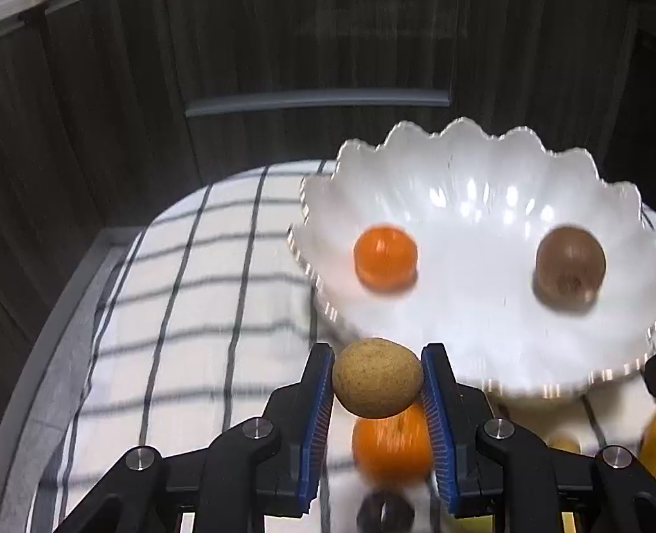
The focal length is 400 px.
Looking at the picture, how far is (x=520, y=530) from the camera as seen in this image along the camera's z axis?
0.04 metres

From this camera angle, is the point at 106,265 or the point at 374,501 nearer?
the point at 374,501

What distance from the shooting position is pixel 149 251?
36.2cm

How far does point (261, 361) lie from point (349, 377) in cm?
16.8

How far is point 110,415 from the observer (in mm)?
236

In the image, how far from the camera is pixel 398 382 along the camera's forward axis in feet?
0.35

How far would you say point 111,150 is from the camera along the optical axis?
89.7 centimetres

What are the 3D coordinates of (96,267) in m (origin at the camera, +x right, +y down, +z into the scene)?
(-0.711, 0.009, 1.059)

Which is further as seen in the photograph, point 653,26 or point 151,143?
point 151,143

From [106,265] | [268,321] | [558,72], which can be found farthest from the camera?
[106,265]

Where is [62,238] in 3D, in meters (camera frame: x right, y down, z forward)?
(-0.726, -0.069, 0.897)

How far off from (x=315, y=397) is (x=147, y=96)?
92.5 centimetres

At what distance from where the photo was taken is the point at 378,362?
109 mm

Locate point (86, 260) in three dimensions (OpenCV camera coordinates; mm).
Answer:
(-715, -13, 1008)

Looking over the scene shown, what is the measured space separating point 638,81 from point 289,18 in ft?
2.43

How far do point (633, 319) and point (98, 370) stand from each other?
0.40m

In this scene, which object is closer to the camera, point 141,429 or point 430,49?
point 141,429

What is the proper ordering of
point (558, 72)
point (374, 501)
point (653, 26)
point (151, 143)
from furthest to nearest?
point (151, 143) > point (558, 72) > point (653, 26) > point (374, 501)

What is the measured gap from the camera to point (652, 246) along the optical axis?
22.8cm

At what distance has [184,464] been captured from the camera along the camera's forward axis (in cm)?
7.1

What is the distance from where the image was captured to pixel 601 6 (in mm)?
543

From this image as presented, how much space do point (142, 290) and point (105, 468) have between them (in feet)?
0.53

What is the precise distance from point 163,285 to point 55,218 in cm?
80.5
